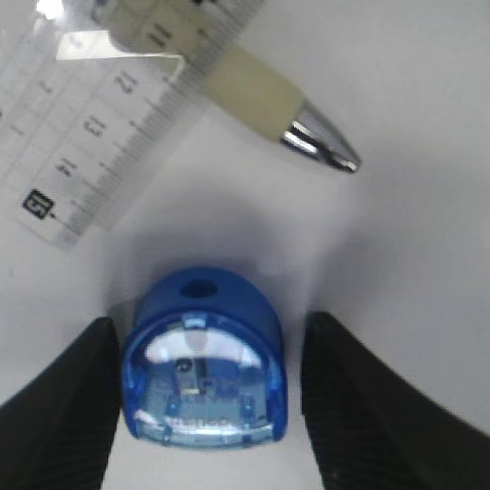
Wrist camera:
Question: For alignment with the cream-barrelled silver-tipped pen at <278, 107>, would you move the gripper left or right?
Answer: right

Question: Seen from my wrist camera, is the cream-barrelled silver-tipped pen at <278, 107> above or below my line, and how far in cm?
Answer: up 5.5 centimeters

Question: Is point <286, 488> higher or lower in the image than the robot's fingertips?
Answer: lower

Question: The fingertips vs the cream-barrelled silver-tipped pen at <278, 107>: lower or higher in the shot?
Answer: lower

